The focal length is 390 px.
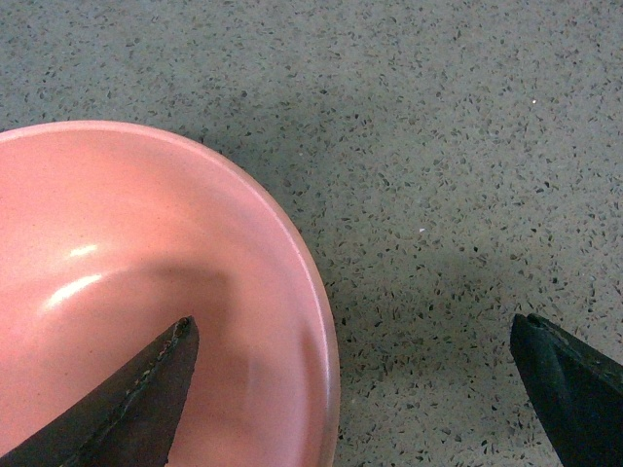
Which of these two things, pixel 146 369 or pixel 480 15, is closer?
pixel 146 369

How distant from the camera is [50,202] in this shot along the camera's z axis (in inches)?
4.81

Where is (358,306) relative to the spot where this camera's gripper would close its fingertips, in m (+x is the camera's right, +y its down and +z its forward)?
(0.010, 0.003, 0.045)

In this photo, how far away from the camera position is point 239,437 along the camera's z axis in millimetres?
125

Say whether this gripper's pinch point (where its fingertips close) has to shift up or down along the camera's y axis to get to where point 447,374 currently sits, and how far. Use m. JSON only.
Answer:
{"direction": "down", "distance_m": 0.026}

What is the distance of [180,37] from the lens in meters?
0.19

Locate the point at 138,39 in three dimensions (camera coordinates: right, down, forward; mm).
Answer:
(-86, -99, 192)

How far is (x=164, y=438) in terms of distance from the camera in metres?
0.08

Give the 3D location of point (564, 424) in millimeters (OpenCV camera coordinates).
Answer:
(55, 41, 84)

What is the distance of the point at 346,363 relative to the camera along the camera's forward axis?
0.14 meters

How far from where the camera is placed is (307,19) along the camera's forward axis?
7.57 inches

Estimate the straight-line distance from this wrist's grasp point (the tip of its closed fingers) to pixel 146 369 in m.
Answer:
0.05

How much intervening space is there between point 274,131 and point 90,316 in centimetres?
10.5

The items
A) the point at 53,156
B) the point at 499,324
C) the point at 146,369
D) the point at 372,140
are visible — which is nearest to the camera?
the point at 146,369

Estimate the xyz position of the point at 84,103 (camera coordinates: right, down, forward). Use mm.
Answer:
(-107, -63, 180)

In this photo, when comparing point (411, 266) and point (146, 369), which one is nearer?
point (146, 369)

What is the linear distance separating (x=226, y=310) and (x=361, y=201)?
0.07 m

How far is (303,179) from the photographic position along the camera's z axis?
0.537ft

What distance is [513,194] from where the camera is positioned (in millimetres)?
159

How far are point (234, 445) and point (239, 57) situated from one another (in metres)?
0.17

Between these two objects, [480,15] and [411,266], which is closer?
[411,266]

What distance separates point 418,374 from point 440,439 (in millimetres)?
22

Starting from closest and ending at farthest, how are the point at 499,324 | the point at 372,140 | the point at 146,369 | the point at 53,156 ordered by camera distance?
the point at 146,369 → the point at 53,156 → the point at 499,324 → the point at 372,140

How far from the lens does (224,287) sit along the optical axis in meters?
0.14

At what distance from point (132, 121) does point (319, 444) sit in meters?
0.16

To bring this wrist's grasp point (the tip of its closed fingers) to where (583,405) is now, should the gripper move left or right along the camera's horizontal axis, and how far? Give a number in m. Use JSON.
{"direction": "right", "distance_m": 0.048}
